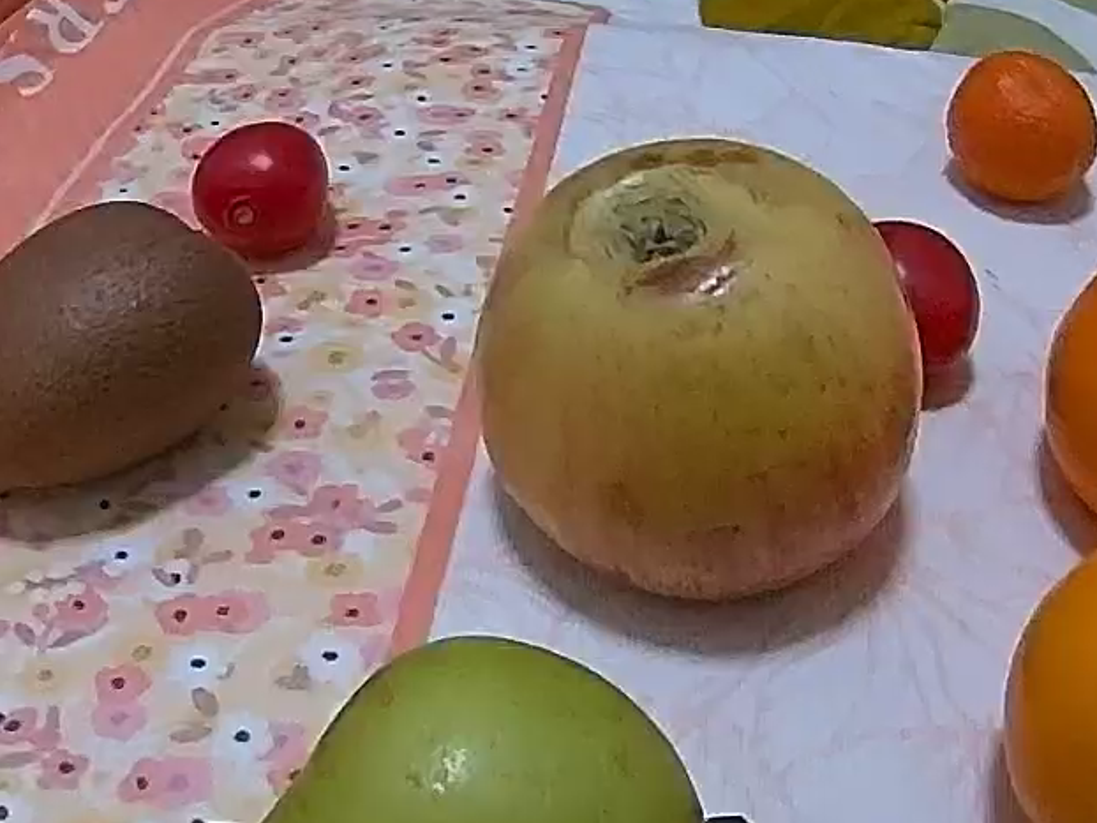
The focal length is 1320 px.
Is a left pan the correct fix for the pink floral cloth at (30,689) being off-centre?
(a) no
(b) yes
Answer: (b)
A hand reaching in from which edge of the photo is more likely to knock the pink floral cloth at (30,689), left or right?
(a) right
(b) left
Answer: (b)
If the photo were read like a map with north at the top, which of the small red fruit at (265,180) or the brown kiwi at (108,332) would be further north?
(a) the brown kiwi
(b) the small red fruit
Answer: (b)
